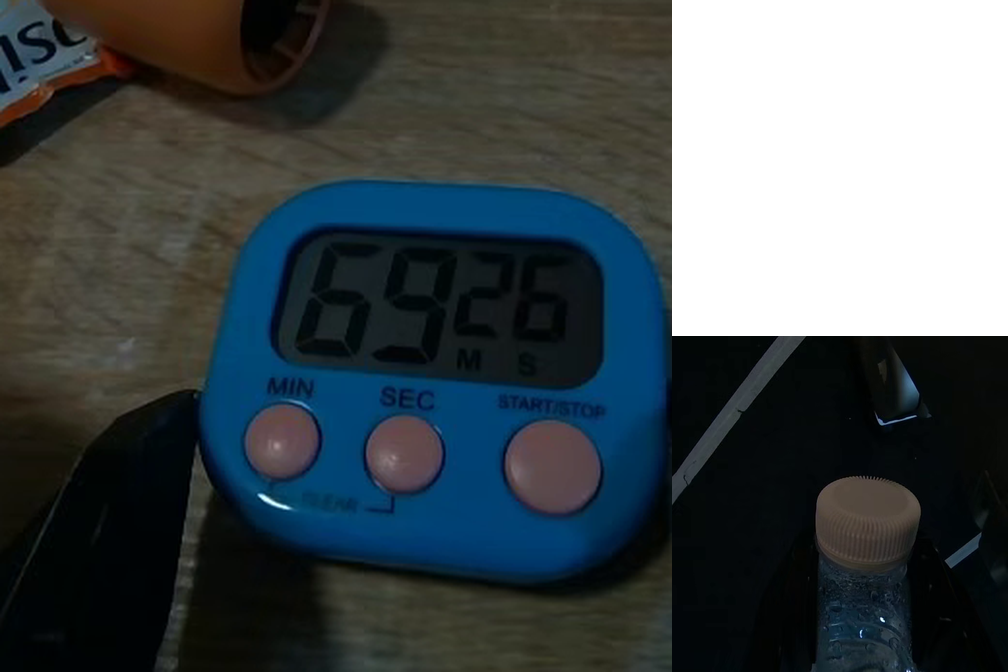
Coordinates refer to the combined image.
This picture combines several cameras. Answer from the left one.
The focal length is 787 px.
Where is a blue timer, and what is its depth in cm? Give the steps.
Location: (432, 374)
Opposite edges: (216, 348), (664, 404)
Size in pixels = √((664 − 216)² + (404 − 348)²) = 451 px
Physical size ≈ 6.4 cm
Depth = focal length × physical size ÷ size in pixels = 787 × 6.4 ÷ 451 = 11.2 cm
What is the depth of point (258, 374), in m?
0.114
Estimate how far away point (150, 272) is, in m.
0.152
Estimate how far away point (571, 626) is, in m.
0.112
